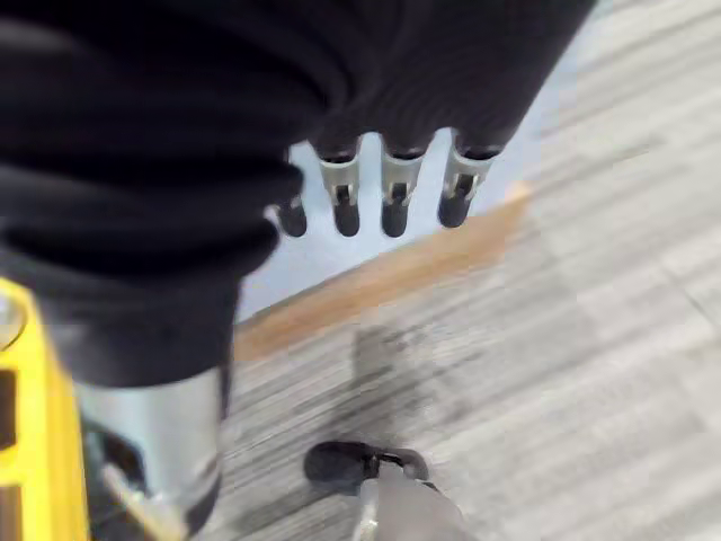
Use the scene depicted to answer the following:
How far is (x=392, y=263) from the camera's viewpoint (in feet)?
1.599

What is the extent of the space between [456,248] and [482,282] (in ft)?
0.447

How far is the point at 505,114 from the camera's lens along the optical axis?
0.087m

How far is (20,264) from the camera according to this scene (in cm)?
6.3

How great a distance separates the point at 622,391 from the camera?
51.8cm

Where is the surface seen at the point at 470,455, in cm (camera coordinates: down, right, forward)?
(24.9, 19.0, 53.2)

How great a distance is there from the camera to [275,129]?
2.44 inches

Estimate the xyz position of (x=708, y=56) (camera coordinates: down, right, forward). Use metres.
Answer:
(-0.450, 0.708, 0.665)

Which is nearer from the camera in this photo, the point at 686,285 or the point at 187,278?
the point at 187,278

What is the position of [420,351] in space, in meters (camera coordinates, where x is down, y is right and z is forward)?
(0.105, 0.130, 0.596)

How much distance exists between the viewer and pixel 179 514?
0.136m

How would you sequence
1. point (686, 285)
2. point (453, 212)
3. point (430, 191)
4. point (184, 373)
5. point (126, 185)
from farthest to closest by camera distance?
1. point (686, 285)
2. point (430, 191)
3. point (453, 212)
4. point (184, 373)
5. point (126, 185)

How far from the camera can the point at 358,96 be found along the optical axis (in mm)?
74

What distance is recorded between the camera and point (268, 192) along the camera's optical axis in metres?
0.069

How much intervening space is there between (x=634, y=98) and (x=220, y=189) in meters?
0.899

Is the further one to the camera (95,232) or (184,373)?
(184,373)

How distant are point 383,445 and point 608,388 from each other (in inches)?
13.55

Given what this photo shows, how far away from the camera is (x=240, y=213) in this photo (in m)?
0.070

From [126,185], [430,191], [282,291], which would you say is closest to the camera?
[126,185]

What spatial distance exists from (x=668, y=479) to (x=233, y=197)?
26.45 inches

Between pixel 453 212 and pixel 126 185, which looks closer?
pixel 126 185

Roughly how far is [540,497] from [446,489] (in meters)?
0.126

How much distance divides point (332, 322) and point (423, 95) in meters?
0.557
